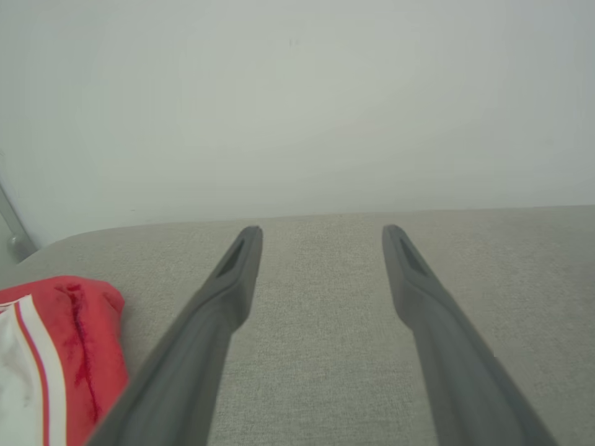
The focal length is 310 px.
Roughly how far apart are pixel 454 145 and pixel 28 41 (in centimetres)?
81.5

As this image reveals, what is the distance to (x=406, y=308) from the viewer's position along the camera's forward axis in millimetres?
77

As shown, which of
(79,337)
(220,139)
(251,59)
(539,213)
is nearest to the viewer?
(79,337)

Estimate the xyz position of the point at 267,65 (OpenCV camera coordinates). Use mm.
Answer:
(-54, -284, 544)

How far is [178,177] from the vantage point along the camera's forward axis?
2.159 feet

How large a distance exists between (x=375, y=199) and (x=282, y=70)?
322 mm

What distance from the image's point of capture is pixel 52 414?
0.211m

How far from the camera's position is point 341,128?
0.592 meters

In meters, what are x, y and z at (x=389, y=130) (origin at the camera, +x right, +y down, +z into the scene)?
(0.184, -0.187, 0.588)

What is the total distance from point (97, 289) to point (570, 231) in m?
0.578

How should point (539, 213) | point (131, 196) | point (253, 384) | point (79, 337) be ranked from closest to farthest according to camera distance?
point (253, 384) < point (79, 337) < point (539, 213) < point (131, 196)

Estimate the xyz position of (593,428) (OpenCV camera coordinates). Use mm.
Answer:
(204, 145, 180)

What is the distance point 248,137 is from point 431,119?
367 millimetres

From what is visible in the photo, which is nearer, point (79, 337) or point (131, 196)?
point (79, 337)

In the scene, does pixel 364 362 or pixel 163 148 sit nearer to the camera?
pixel 364 362

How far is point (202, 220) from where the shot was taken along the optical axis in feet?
2.315

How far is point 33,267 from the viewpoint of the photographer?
432mm

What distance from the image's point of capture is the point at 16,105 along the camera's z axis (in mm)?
600

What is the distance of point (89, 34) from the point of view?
534 millimetres

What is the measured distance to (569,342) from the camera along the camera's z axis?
23.5cm

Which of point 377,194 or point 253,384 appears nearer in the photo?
point 253,384

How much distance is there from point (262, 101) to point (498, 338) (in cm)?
52.6

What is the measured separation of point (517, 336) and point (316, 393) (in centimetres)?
18.3
